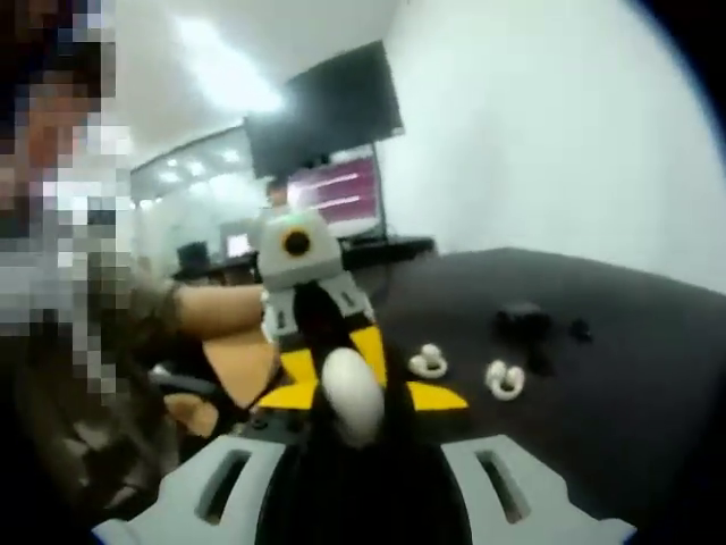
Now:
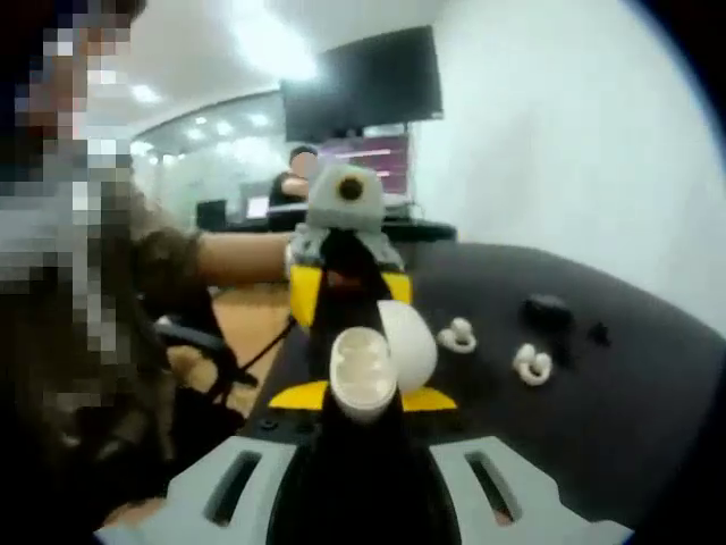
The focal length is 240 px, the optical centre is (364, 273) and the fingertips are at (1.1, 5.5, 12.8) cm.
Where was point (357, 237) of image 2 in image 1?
[321, 286]
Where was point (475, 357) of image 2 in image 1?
[448, 379]
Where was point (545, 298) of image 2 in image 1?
[516, 306]
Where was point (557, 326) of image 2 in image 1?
[530, 334]
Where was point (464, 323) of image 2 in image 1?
[433, 348]
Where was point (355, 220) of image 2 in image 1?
[312, 272]
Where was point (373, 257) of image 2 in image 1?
[339, 307]
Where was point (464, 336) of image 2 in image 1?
[434, 361]
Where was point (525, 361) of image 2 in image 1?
[496, 377]
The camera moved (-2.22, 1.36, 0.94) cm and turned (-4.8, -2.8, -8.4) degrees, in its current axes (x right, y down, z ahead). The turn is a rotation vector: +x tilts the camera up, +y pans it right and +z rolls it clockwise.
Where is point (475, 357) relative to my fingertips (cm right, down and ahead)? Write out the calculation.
In image 1: (448, 379)
Lens distortion: too large to triangulate
Estimated depth ≈ 15.4 cm
Right of the camera ≈ 8.1 cm
Down from the camera ≈ 6.1 cm
Offset = (right, down, depth) - fingertips = (8.1, 6.1, 15.4) - (1.1, 5.5, 12.8) = (7.0, 0.6, 2.6) cm
Between the fingers? no
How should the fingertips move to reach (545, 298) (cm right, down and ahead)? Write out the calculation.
In image 1: (516, 306)
Lens distortion: too large to triangulate
Estimated depth ≈ 19.5 cm
Right of the camera ≈ 18.5 cm
Down from the camera ≈ 2.5 cm
Offset = (right, down, depth) - fingertips = (18.5, 2.5, 19.5) - (1.1, 5.5, 12.8) = (17.4, -3.0, 6.7) cm
Between the fingers? no
